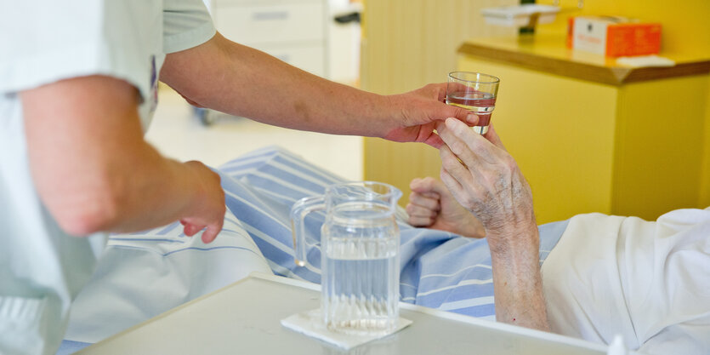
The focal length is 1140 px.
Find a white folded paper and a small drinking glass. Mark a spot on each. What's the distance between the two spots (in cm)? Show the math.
White folded paper: pixel (329, 336), depth: about 139.7 cm
Small drinking glass: pixel (474, 95), depth: about 180.8 cm
Offset in the image plane: about 39.2 cm
Depth offset = 180.8 - 139.7 = 41.1 cm
Straight-line distance = sqrt(offset in the image plane^2 + depth offset^2) = sqrt(39.2^2 + 41.1^2) = 56.8 cm
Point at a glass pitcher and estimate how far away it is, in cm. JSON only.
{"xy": [355, 254], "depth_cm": 138.4}
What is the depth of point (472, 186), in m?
1.78
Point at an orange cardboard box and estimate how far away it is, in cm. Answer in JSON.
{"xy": [613, 36], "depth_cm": 283.5}
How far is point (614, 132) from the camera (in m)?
2.67
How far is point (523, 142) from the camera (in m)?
3.00
